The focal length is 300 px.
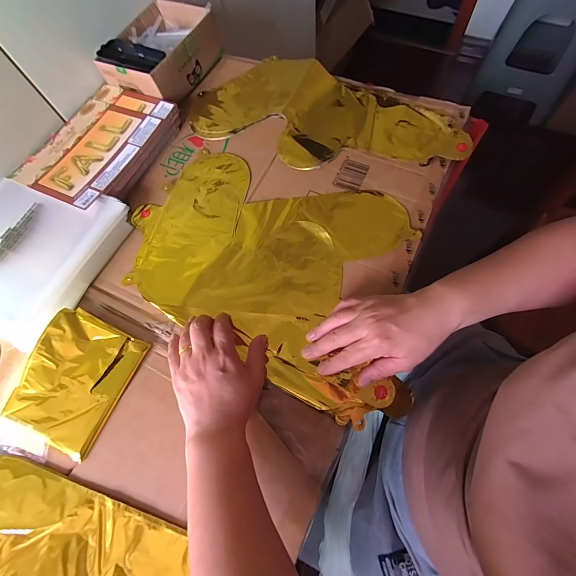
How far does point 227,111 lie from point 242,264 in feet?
0.96

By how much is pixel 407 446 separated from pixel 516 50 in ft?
8.23

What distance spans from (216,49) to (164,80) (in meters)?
0.15

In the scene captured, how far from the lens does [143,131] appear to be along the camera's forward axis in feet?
1.59

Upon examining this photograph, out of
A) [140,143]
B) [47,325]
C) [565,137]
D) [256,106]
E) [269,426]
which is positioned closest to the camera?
[269,426]

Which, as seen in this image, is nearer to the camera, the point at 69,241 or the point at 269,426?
the point at 269,426

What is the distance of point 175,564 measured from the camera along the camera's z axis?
11.51 inches

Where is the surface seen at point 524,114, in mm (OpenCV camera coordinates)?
(1341, -984, 1712)

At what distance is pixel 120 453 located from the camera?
339 millimetres

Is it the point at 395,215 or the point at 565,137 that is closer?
the point at 395,215

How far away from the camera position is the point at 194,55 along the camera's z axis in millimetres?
529

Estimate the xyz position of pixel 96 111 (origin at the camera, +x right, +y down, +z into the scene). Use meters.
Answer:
(-0.327, -0.301, 0.514)

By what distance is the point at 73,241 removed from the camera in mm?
419

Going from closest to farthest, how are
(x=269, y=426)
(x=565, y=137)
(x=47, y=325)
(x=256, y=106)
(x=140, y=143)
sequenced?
(x=269, y=426) → (x=47, y=325) → (x=140, y=143) → (x=256, y=106) → (x=565, y=137)

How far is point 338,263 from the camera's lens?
15.93 inches

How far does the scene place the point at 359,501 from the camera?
467mm

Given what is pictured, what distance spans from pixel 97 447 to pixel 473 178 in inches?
71.13

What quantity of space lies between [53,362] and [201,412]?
0.721 feet

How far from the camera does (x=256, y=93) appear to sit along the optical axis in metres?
0.54

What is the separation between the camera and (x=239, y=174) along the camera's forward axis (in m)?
0.47

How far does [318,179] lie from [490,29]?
2451 mm

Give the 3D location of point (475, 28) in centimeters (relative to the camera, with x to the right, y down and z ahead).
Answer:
(121.5, -168.2, 195.0)

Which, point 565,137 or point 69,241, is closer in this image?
point 69,241
